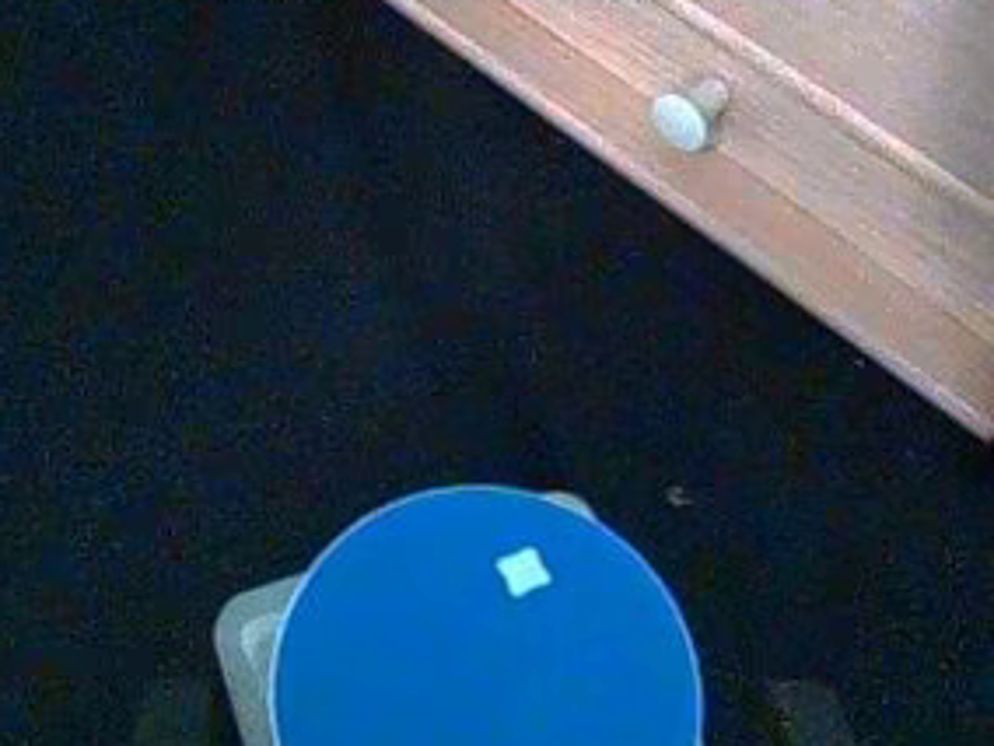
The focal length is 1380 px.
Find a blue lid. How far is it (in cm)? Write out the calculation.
Position in the image: (484, 677)
Edge pixels: (274, 702), (701, 702)
Apparent size = 701 - 274 = 427 px
Physical size ≈ 5.2 cm
Distance from the camera = focal length · physical size / apparent size = 1380 · 5.2 / 427 = 16.8 cm
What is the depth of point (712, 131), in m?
0.267
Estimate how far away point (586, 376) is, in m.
0.261
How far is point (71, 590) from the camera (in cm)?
23.3
